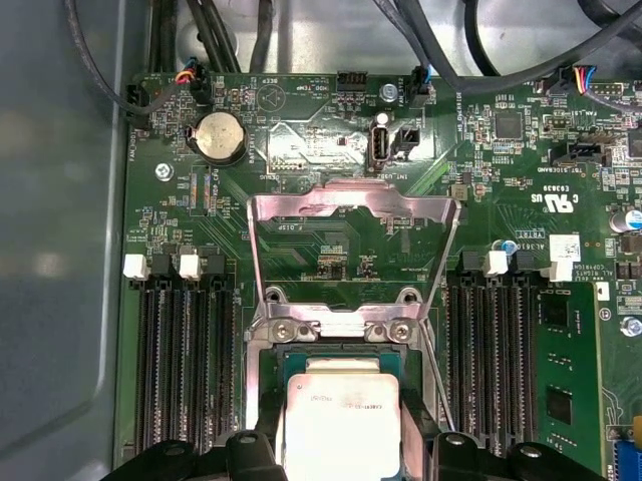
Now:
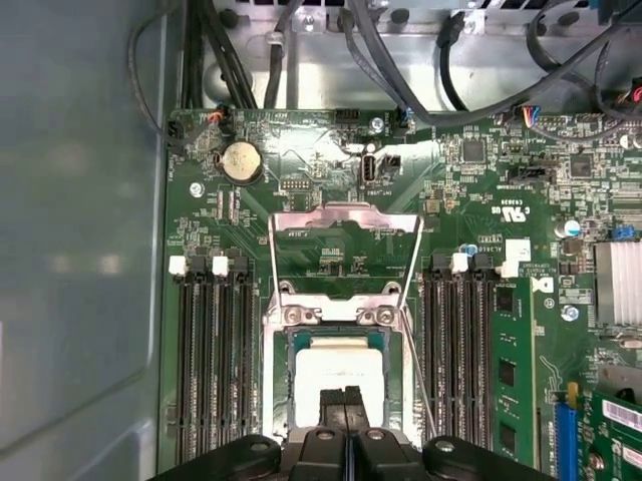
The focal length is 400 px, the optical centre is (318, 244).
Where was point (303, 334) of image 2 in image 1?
[297, 354]
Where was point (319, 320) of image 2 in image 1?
[317, 336]
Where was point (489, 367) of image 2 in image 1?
[532, 395]
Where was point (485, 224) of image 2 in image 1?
[523, 216]
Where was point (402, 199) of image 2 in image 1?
[420, 185]
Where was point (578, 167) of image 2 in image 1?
[638, 146]
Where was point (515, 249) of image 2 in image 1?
[561, 246]
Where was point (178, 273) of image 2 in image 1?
[135, 275]
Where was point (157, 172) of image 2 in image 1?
[114, 150]
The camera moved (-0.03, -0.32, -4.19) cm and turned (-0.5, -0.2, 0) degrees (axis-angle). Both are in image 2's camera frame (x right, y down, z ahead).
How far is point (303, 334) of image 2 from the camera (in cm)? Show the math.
Same point in image 1: (297, 354)
Lens distortion: small
Without the rotation = (297, 354) rotated by (0.5, 0.2, 0) degrees = (298, 350)
Shift in y = 350 - 334 = 16 px
Pixels from centre = 350 - 244 = 106 px
Depth = (focal length * move down - pixels from centre * move ahead) / shift = (400 * (-0.32) - 106 * (-4.19)) / 16 = (-128 - (-444.14)) / 16 = 316.14 / 16 = 19.8 cm
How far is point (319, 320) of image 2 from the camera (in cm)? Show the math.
Same point in image 1: (317, 336)
Lens distortion: small
Without the rotation = (317, 336) rotated by (0.5, 0.2, 0) degrees = (318, 332)
Shift in y = 332 - 320 = 12 px
Pixels from centre = 332 - 244 = 88 px
Depth = (focal length * move down - pixels from centre * move ahead) / shift = (400 * (-0.32) - 88 * (-4.19)) / 12 = (-128 - (-368.72)) / 12 = 240.72 / 12 = 20.1 cm
